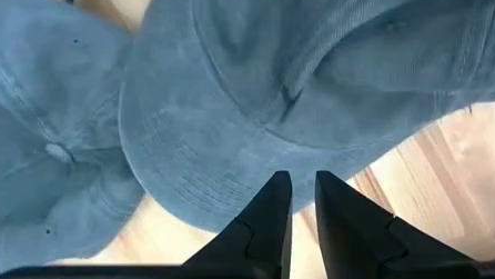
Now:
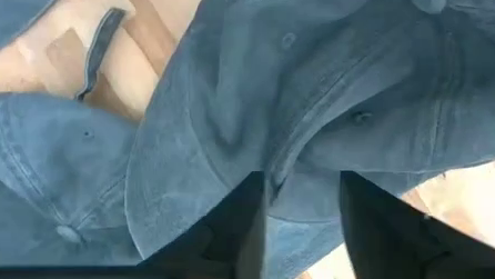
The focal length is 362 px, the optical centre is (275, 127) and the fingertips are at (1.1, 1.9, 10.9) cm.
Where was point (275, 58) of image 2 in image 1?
out of view
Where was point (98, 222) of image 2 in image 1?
[90, 143]
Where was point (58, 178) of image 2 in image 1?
[44, 88]
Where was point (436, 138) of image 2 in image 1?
[483, 51]
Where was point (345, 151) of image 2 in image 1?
[371, 65]
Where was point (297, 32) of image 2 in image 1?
out of view
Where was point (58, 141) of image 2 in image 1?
[43, 47]
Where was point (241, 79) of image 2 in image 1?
out of view
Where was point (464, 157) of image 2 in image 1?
out of view
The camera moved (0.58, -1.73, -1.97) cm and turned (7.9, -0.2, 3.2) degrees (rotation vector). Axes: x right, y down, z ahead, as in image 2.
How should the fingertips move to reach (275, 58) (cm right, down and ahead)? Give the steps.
In image 1: out of view, so can't triangulate
Estimated depth ≈ 16.2 cm
Right of the camera = (x − centre x) × depth / focal length = (275 − 275) × 16.2 / 362 = 0.0 cm
Down from the camera = (y − centre y) × depth / focal length = (58 − 127) × 16.2 / 362 = -3.1 cm
Offset = (right, down, depth) − fingertips = (0.0, -3.1, 16.2) − (1.1, 1.9, 10.9) = (-1.1, -5.0, 5.3) cm
Between the fingers? no
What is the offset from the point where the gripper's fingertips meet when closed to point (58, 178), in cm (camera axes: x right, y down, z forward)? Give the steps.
In image 1: (44, 88)
Lens distortion: small
Corrected for the turn = (44, 88) rotated by (-7.9, 0.2, -3.2) degrees = (46, 151)
Parallax in y = 151 − 178 = -27 px
Pixels from centre = 151 − 127 = 24 px
Depth = (focal length × move down − pixels from centre × move ahead) / parallax = (362 × (-1.73) − 24 × (-1.97)) / (-27) = (-626.26 − (-47.28)) / (-27) = -578.98 / (-27) = 21.4 cm
Right of the camera ≈ -13.0 cm
Down from the camera ≈ 3.0 cm
Offset = (right, down, depth) − fingertips = (-13.0, 3.0, 21.4) − (1.1, 1.9, 10.9) = (-14.1, 1.1, 10.5) cm
Between the fingers? no
